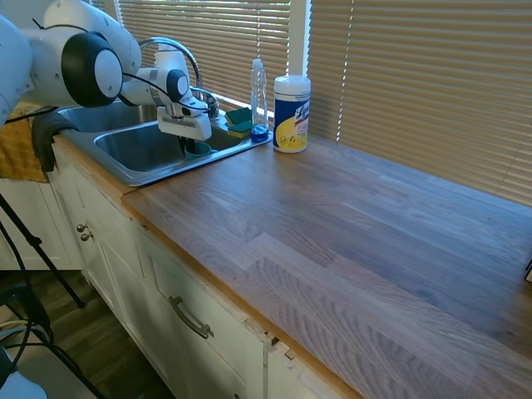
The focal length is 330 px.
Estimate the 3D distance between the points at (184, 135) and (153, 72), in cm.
23.0
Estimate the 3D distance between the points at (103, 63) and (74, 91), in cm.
5.7
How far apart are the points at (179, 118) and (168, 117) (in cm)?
6.6
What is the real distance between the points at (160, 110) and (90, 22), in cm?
51.1
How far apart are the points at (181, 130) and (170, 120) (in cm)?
5.0
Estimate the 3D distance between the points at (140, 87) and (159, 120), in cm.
21.8
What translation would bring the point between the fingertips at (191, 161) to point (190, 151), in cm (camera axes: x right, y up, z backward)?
0.6, 2.8, 3.7
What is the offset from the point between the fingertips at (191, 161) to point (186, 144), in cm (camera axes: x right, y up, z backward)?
-0.5, 5.1, 4.8
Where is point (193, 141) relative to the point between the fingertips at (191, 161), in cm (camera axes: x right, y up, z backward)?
1.6, 5.9, 4.6
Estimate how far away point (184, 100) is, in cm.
95.1
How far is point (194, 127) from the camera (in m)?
0.983
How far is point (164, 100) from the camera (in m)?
0.857
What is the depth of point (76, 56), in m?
0.445
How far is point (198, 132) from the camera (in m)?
0.983
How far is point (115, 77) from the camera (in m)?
0.487
